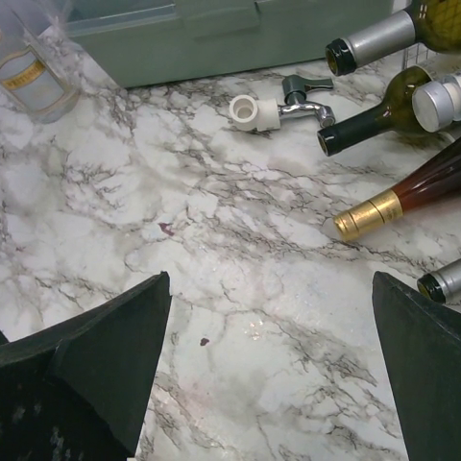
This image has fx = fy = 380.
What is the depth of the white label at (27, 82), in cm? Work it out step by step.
Physical span ≈ 6.0 cm
Endpoints: (14, 94), (46, 66)
Span in pixels = √((46 − 14)² + (94 − 66)²) = 43 px
Distance from the camera = focal length × physical span / span in pixels = 380 × 6.0 / 43 = 53.0 cm
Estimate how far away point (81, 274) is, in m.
0.445
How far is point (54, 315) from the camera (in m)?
0.427
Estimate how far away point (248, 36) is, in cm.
47.2
